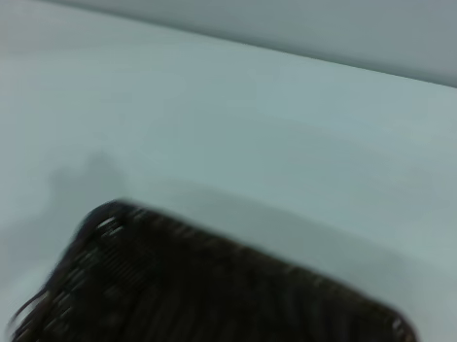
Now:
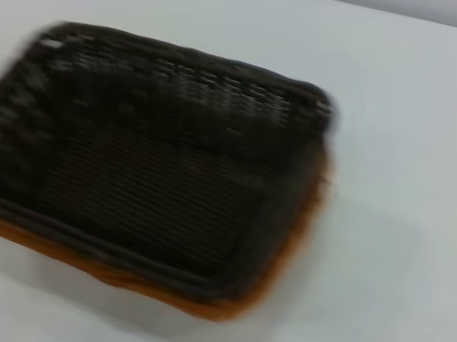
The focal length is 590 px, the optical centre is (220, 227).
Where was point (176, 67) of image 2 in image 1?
[235, 263]
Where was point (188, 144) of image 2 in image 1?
[256, 316]
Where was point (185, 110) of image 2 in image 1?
[249, 292]
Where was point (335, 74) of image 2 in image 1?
[427, 214]
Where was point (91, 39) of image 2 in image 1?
[148, 223]
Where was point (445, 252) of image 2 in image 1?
out of view
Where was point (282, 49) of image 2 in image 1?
[365, 178]
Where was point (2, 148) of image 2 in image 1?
[66, 339]
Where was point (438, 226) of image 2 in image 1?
out of view
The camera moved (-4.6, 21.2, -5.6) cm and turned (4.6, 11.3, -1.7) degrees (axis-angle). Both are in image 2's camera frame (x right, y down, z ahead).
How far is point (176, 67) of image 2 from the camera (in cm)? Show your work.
In image 1: (235, 263)
Lens distortion: small
Corrected for the turn = (235, 263) rotated by (-4.6, -11.3, 1.7) degrees = (115, 311)
Shift in y = 311 - 67 = 244 px
Pixels from centre = 311 - 227 = 84 px
Depth = (focal length · move down - pixels from centre · move ahead) / shift = (590 · 21.2 - 84 · (-5.6)) / 244 = (12508 - (-470.4)) / 244 = 12978.4 / 244 = 53.2 cm
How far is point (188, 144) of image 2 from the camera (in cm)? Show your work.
In image 1: (256, 316)
Lens distortion: small
Corrected for the turn = (256, 316) rotated by (-4.6, -11.3, 1.7) degrees = (135, 366)
Shift in y = 366 - 144 = 222 px
Pixels from centre = 366 - 227 = 139 px
Depth = (focal length · move down - pixels from centre · move ahead) / shift = (590 · 21.2 - 139 · (-5.6)) / 222 = (12508 - (-778.4)) / 222 = 13286.4 / 222 = 59.8 cm
